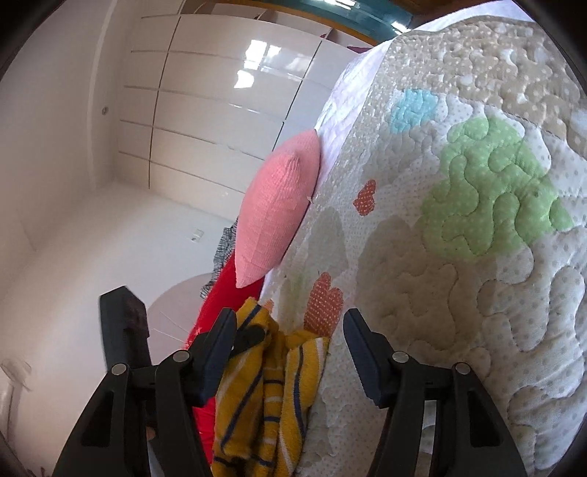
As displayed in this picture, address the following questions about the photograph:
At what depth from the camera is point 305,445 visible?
13.3 centimetres

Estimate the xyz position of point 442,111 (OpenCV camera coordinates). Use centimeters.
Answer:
(11.0, -10.2, 11.1)

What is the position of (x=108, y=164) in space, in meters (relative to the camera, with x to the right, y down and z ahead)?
(-2.368, -1.148, 2.056)

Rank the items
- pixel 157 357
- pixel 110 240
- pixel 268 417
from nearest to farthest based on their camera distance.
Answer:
pixel 268 417, pixel 157 357, pixel 110 240

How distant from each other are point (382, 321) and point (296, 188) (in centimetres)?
40.0

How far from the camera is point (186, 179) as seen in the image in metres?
2.272

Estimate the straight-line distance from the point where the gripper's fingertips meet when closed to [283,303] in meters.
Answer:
0.285

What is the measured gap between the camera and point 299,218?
547mm

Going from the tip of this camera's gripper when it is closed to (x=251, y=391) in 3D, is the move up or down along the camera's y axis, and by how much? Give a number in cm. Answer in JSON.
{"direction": "down", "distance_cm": 8.1}

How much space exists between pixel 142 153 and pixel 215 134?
3.380 ft

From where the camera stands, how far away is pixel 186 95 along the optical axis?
1.625 metres

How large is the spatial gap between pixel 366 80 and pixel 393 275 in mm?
477

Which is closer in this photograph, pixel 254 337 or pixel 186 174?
pixel 254 337

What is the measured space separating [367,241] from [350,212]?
0.071 metres

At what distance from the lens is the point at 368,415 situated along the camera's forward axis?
96 mm

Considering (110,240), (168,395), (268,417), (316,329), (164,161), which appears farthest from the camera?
(164,161)

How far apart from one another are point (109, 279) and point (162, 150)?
1480 millimetres

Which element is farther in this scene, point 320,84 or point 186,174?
point 186,174

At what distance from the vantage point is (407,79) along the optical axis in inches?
6.65

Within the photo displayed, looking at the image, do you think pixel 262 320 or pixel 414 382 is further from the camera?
pixel 262 320

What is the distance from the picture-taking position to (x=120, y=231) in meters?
1.879

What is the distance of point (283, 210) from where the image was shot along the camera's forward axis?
0.513m

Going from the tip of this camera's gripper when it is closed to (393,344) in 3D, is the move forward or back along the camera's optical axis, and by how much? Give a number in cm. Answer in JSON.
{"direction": "back", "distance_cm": 2.2}

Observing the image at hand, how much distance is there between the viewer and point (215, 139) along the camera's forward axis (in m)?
1.946

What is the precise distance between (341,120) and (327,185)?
244 millimetres

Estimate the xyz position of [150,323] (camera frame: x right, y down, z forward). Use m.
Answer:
(-1.100, 0.558, 1.472)

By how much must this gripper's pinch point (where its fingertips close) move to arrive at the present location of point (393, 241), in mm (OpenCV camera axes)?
(71, -44, 17)
